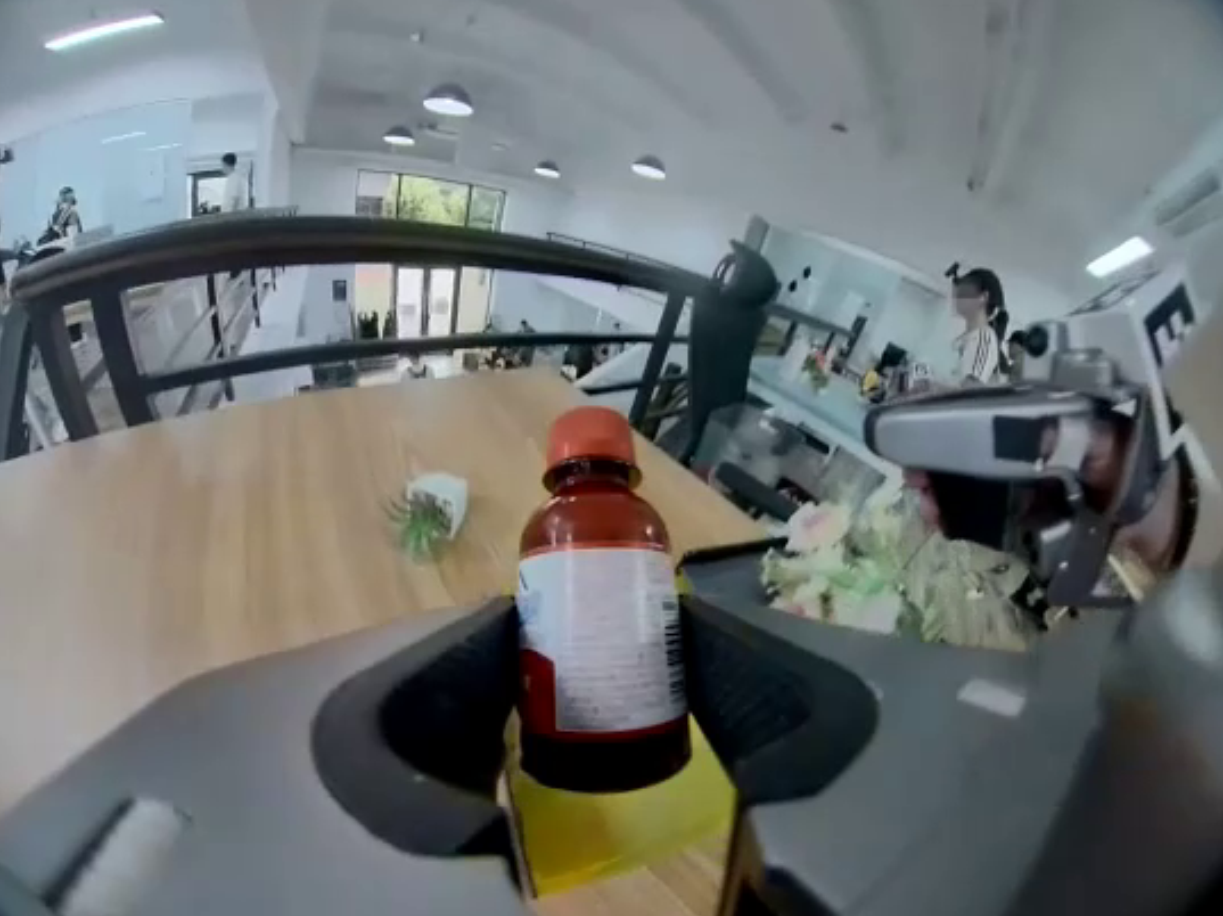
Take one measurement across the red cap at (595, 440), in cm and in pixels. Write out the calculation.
Actual size ≈ 2.6 cm
Endpoints: (546, 442), (630, 440)
Size in pixels = sqrt((630 - 546)^2 + (442 - 440)^2) = 84 px
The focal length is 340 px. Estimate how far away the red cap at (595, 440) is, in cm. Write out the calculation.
Distance from the camera = focal length * actual size / size in pixels = 340 * 2.6 / 84 = 10.5 cm
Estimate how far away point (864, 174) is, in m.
3.19
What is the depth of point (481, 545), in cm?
33.2
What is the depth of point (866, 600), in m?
0.20
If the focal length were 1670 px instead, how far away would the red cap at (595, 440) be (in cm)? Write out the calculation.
Distance from the camera = focal length * actual size / size in pixels = 1670 * 2.6 / 84 = 51.7 cm
